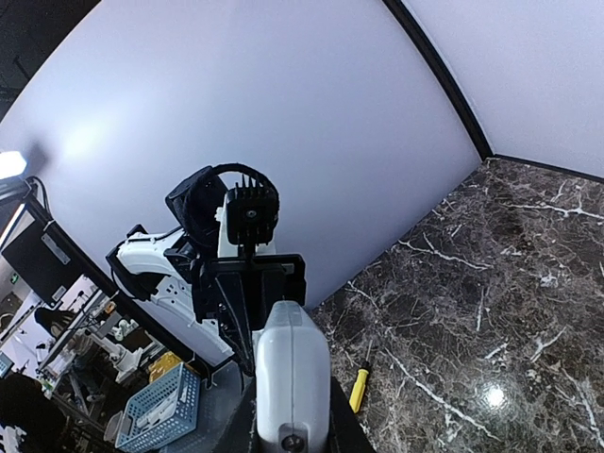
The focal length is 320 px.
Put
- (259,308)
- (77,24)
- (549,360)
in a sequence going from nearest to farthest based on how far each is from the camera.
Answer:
(259,308), (549,360), (77,24)

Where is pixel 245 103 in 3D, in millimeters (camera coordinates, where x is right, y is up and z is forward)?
(-105, 275, 679)

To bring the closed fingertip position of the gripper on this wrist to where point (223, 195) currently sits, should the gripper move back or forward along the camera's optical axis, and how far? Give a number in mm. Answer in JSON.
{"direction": "forward", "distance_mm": 231}

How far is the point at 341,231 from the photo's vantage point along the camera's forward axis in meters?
0.801

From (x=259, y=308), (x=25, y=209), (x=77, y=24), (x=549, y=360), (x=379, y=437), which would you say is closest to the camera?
(x=259, y=308)

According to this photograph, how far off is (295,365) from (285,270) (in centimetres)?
21.6

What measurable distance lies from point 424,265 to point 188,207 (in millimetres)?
513

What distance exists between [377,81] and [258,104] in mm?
293

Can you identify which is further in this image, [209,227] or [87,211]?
[87,211]

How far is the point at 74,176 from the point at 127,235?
0.274m

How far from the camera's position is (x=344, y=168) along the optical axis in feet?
2.483

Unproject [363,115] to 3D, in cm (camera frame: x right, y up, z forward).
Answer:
(16.8, 26.6, 72.7)

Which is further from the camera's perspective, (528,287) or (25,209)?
(25,209)

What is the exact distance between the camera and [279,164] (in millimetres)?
731

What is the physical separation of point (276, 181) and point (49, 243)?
68.6 centimetres

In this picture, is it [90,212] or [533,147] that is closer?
[533,147]

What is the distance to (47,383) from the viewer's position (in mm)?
2359

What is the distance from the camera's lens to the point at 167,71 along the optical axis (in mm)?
628

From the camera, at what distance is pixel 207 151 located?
0.696 meters

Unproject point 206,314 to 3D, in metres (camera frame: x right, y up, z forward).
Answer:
(-0.081, -0.081, 0.285)

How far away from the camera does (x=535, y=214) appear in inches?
19.79

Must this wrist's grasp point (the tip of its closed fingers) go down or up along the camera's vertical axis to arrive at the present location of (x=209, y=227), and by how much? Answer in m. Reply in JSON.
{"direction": "up", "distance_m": 0.051}

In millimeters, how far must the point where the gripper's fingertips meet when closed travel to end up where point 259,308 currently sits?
150

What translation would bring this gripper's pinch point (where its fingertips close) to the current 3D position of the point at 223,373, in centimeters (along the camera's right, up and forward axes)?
(-19.5, -35.4, 73.0)

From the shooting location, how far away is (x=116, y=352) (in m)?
1.196

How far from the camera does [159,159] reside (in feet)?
2.242

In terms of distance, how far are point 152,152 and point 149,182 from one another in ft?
0.231
